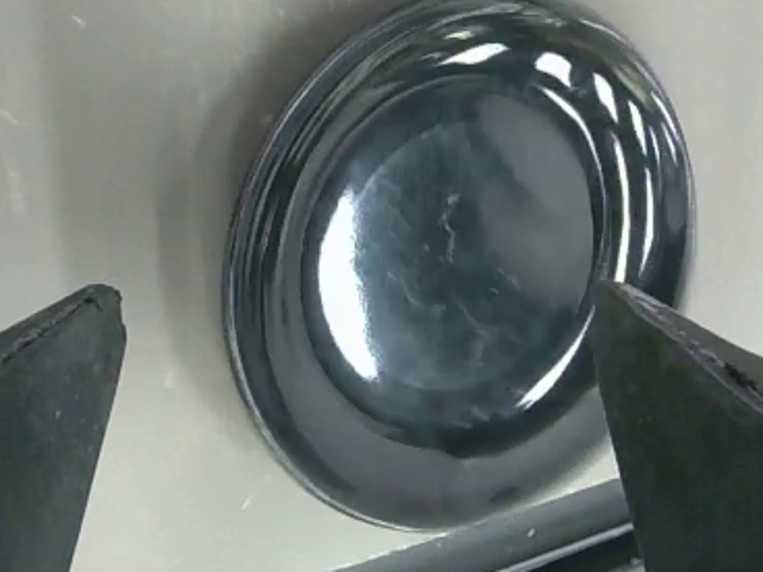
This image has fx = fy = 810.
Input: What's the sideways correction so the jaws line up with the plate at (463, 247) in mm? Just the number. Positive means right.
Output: 32
